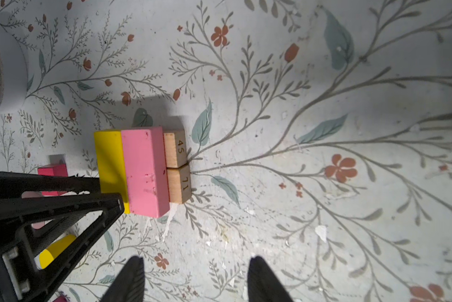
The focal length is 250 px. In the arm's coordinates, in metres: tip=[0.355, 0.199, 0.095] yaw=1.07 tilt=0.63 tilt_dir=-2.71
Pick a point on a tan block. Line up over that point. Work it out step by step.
Tan block: at (176, 144)
Going straight down, the gripper lands at: (256, 195)
Error right in the image ≈ -0.057 m
Error up in the image ≈ 0.031 m
Image right, in the arm's axes = (cos(yaw), sin(yaw)) = (cos(1.07), sin(1.07)) = (0.480, 0.877)
Image up, in the arm's axes = (-sin(yaw), cos(yaw)) = (-0.877, 0.480)
Move = error right × image right + error up × image up = -0.057 × (0.480, 0.877) + 0.031 × (-0.877, 0.480) = (-0.055, -0.035) m
New position = tip + move = (0.355, 0.199) + (-0.055, -0.035) = (0.300, 0.164) m
Length of the move = √((-0.055)² + (-0.035)²) = 0.065 m
Already lined up (within 0.02 m)? 0.065 ≥ 0.02, so no
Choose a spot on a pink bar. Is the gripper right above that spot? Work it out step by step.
Pink bar: at (141, 141)
Going straight down, the gripper lands at: (256, 195)
Error right in the image ≈ -0.073 m
Error up in the image ≈ 0.034 m
Image right, in the arm's axes = (cos(yaw), sin(yaw)) = (cos(1.07), sin(1.07)) = (0.480, 0.877)
Image up, in the arm's axes = (-sin(yaw), cos(yaw)) = (-0.877, 0.480)
Move = error right × image right + error up × image up = -0.073 × (0.480, 0.877) + 0.034 × (-0.877, 0.480) = (-0.065, -0.048) m
New position = tip + move = (0.355, 0.199) + (-0.065, -0.048) = (0.290, 0.151) m
Length of the move = √((-0.065)² + (-0.048)²) = 0.081 m
Lined up (within 0.02 m)? 0.081 ≥ 0.02, so no
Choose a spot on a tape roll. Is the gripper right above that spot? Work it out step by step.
Tape roll: at (7, 64)
Going straight down, the gripper lands at: (256, 195)
Error right in the image ≈ -0.267 m
Error up in the image ≈ 0.096 m
Image right, in the arm's axes = (cos(yaw), sin(yaw)) = (cos(1.07), sin(1.07)) = (0.480, 0.877)
Image up, in the arm's axes = (-sin(yaw), cos(yaw)) = (-0.877, 0.480)
Move = error right × image right + error up × image up = -0.267 × (0.480, 0.877) + 0.096 × (-0.877, 0.480) = (-0.212, -0.188) m
New position = tip + move = (0.355, 0.199) + (-0.212, -0.188) = (0.143, 0.011) m
Length of the move = √((-0.212)² + (-0.188)²) = 0.283 m
Lined up (within 0.02 m)? 0.283 ≥ 0.02, so no
